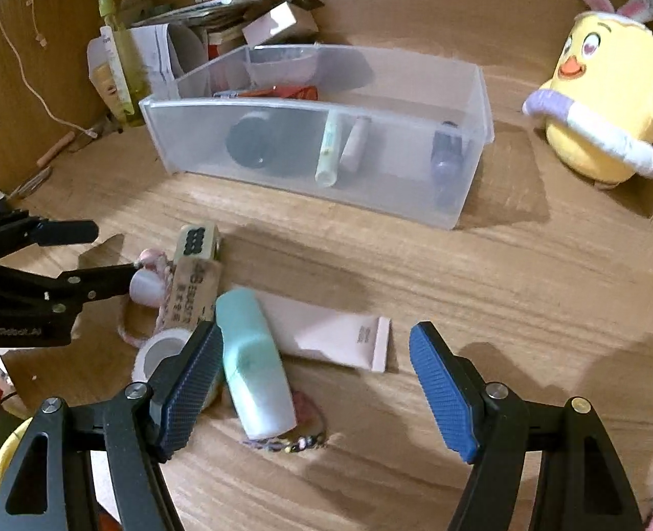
I want the one farther from the camera, point <72, 200> or point <148, 17>. Point <148, 17>
In this picture, how far from the camera is point <405, 112>? No need to be exact. 29 centimetres
Can you tell how far point <568, 220> is from the camera? No need to be exact. 20 centimetres
Let me check the distance from point <235, 208> to point <148, 17>. No need to be exact. 44 centimetres
How far away does point <235, 208> sit from the point where this was shot? No need to be exact. 22 centimetres
What is the depth value of the white squeeze tube at <335, 338>? No need to be exact. 15 centimetres
Need the farther of point <68, 73> and point <557, 212> from the camera. Point <68, 73>
